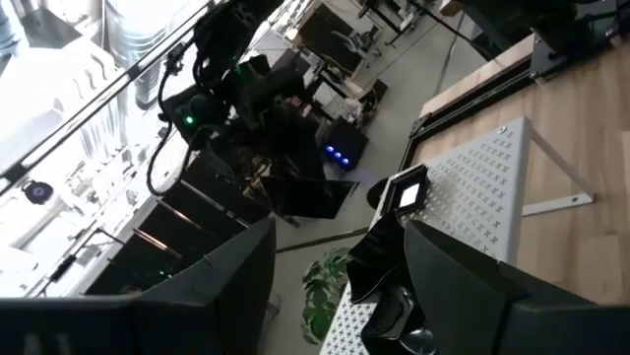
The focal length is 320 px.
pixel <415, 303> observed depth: 27.4 centimetres
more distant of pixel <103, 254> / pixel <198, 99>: Pixel <103, 254>
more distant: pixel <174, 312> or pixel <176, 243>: Pixel <176, 243>
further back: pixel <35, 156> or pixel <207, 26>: Pixel <35, 156>
